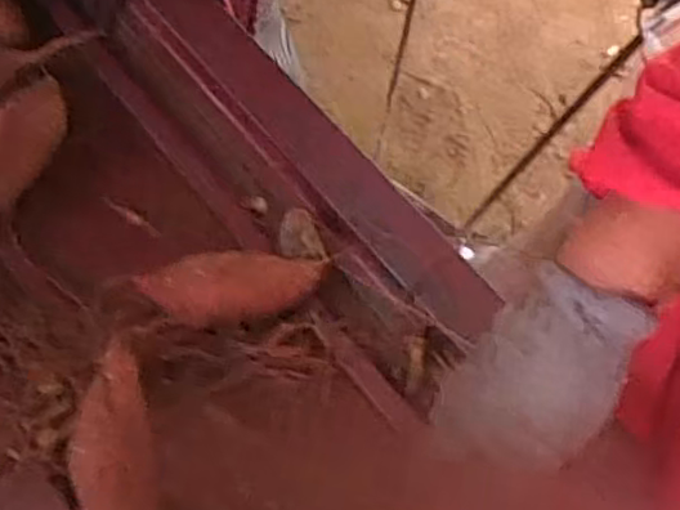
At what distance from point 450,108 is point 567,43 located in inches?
12.25

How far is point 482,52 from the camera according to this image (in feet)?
5.405

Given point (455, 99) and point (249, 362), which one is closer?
point (249, 362)

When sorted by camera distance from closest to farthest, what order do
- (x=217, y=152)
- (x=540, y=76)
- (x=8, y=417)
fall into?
1. (x=8, y=417)
2. (x=217, y=152)
3. (x=540, y=76)

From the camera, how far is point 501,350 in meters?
0.371

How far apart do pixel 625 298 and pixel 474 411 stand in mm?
82

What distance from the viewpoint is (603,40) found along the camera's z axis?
168.2cm

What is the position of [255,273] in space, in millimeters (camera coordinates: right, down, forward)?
(-57, 13, 555)

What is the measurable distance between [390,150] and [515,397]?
47.22 inches

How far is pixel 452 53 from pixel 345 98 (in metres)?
0.244

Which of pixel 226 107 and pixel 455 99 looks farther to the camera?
pixel 455 99

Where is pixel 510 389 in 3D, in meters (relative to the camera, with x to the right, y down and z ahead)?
(0.074, 0.059, 0.360)

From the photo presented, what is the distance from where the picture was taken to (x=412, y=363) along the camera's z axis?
1.808ft

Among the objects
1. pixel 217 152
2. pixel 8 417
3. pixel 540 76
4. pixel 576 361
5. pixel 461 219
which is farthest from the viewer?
pixel 540 76

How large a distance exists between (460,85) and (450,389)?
1.293 m

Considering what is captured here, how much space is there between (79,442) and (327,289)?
0.196m

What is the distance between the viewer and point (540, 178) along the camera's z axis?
4.871 ft

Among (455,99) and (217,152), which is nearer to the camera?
(217,152)

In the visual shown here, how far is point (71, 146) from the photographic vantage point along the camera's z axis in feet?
2.064

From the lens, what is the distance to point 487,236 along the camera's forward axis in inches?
56.90

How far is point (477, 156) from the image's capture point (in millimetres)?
1538

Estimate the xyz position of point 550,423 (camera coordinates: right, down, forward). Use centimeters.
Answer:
(9.0, 7.2, 35.2)

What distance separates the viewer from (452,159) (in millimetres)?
1534
